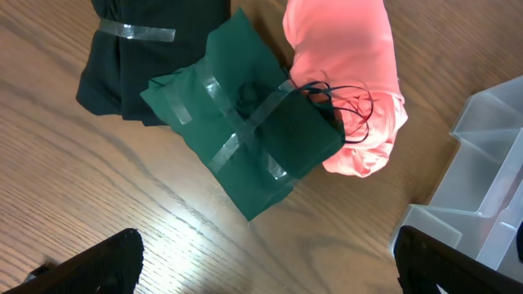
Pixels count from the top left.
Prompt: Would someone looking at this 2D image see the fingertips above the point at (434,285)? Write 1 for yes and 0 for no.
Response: 1

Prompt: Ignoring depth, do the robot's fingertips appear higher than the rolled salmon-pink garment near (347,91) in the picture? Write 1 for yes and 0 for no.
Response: 0

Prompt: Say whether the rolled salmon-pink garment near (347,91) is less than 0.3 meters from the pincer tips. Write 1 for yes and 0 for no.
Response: 1

